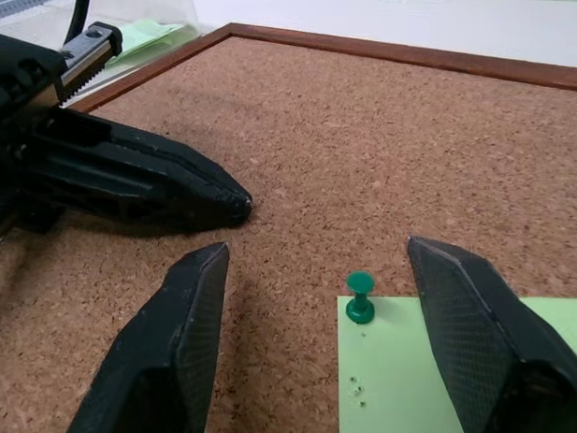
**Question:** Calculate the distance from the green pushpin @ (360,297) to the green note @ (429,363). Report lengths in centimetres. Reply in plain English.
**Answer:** Just about 2.2 cm.

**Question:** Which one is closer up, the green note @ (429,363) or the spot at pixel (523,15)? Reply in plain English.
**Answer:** I'd say the green note @ (429,363).

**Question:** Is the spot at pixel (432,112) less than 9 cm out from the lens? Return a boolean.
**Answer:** false

